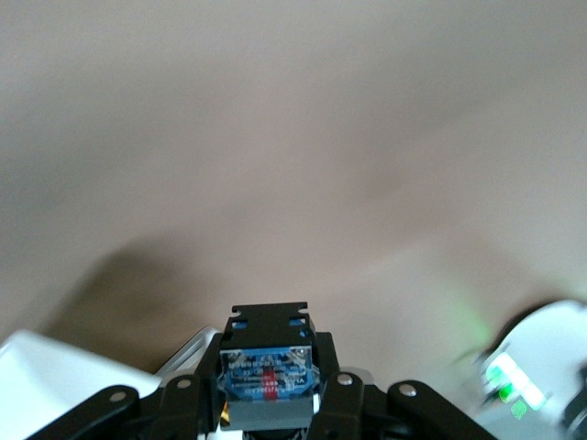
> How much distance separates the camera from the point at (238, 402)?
~128 millimetres
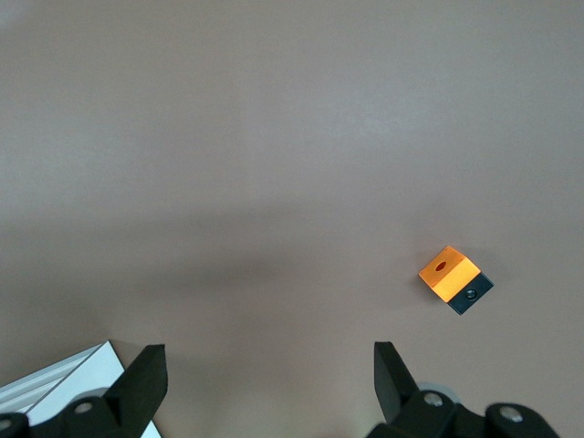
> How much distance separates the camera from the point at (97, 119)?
~594 millimetres
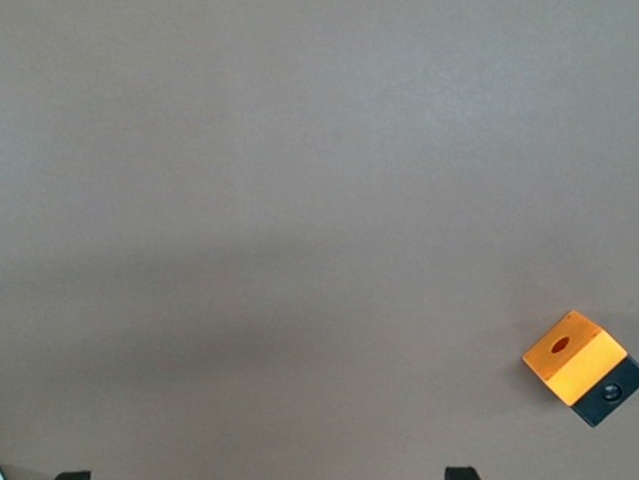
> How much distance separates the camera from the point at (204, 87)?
~589 millimetres
